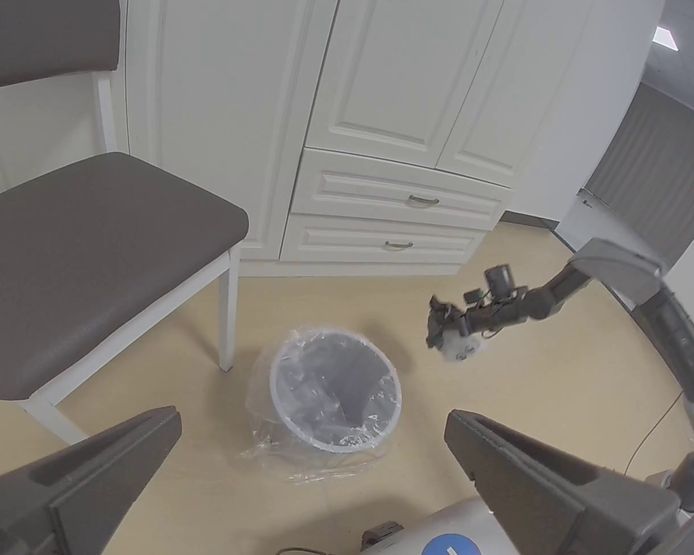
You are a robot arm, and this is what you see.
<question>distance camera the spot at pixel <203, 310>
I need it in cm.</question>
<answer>77.0 cm</answer>
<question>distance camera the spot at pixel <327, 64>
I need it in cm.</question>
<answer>54.2 cm</answer>
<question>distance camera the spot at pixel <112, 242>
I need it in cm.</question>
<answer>28.7 cm</answer>
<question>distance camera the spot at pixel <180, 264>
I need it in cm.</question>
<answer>30.7 cm</answer>
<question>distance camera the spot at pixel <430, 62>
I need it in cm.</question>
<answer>60.2 cm</answer>
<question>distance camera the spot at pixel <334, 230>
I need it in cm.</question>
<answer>88.3 cm</answer>
